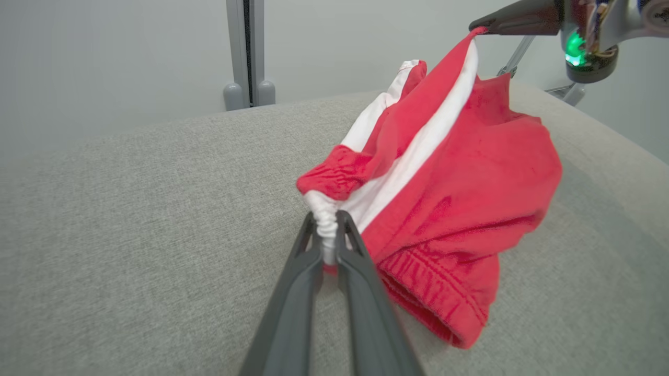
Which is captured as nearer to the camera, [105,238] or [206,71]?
[105,238]

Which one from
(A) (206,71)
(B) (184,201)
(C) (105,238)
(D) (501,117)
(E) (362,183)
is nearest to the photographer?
(E) (362,183)

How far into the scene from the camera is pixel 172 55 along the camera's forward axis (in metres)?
0.434

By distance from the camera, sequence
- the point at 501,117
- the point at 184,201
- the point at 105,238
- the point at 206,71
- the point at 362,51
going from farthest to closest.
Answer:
the point at 362,51, the point at 206,71, the point at 501,117, the point at 184,201, the point at 105,238

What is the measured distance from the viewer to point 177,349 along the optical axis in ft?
0.358

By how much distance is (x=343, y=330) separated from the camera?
12.5cm

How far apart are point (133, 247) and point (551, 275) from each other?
0.854 feet

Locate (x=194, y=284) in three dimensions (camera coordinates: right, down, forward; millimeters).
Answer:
(-71, 43, 129)

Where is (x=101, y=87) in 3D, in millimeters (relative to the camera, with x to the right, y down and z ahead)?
(-389, -188, 411)

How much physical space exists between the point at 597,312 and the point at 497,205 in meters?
0.102

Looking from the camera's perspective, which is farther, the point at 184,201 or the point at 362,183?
the point at 184,201

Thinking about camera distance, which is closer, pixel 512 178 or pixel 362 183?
pixel 362 183

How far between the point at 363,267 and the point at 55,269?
0.159 meters

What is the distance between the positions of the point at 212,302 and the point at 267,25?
1.728 ft

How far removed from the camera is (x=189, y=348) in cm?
11.0

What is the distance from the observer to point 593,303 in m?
0.161

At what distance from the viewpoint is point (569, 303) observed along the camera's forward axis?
158 mm

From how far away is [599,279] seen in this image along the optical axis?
17.6cm

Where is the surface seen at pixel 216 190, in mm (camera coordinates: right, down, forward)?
(-80, -6, 174)

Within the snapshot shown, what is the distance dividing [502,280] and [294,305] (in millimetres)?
151

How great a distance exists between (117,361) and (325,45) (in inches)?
24.59

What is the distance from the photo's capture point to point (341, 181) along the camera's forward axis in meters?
0.109

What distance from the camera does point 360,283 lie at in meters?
0.071
